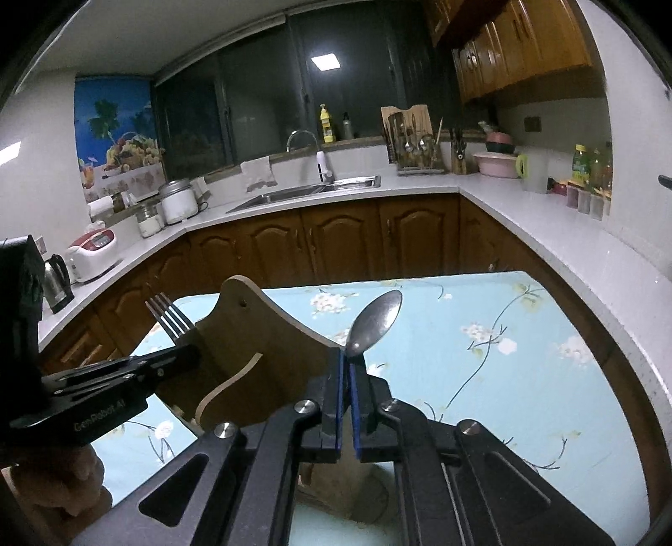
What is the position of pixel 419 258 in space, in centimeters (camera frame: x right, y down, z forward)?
(36.3, -13.8, 116.5)

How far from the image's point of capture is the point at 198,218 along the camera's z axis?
4.699ft

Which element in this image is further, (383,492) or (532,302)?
(532,302)

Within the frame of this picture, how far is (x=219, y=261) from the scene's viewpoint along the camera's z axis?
1336mm

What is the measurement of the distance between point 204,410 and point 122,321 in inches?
44.61

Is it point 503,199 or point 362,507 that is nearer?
point 362,507

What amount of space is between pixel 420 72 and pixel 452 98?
273 mm

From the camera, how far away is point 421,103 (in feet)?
4.282

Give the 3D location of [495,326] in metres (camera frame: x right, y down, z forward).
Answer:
(0.216, 0.054, 0.315)

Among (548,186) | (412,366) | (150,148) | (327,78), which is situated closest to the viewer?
(412,366)

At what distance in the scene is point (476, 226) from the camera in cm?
82.8

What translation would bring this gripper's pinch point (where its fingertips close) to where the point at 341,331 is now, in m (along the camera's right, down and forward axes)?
(-0.001, 0.025, 0.238)

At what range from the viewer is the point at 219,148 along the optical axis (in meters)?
1.662

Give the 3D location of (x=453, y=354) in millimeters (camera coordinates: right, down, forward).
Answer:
(139, 82, 294)

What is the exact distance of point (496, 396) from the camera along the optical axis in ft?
0.740

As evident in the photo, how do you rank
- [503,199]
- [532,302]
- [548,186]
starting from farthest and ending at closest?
1. [548,186]
2. [503,199]
3. [532,302]

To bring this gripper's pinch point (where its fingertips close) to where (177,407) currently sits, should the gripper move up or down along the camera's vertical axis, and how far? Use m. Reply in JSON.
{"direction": "down", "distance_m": 0.048}

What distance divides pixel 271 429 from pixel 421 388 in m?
0.233

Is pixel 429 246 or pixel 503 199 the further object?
pixel 429 246

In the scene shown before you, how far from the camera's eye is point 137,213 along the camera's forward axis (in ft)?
4.379

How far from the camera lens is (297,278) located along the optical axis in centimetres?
132.2

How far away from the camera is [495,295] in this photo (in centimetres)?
37.5

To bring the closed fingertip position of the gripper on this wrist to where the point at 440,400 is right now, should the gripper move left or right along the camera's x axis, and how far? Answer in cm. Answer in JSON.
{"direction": "right", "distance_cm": 10.3}

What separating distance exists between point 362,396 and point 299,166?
5.546 feet

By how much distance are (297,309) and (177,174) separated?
2.175 m

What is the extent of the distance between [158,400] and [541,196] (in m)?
1.244

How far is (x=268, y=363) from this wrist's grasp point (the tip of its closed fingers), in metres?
0.057
